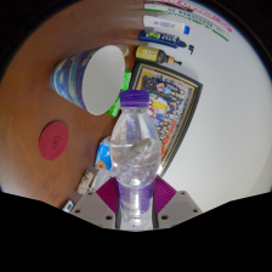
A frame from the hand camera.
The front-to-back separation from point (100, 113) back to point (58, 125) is 4.4 centimetres.
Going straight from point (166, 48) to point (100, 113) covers 58.0 centimetres.
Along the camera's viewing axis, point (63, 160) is 22.2 centimetres out.
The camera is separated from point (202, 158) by 58.1 centimetres.
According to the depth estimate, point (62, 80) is 8.8 centimetres from the camera.
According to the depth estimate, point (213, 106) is 46.8 centimetres from the camera.
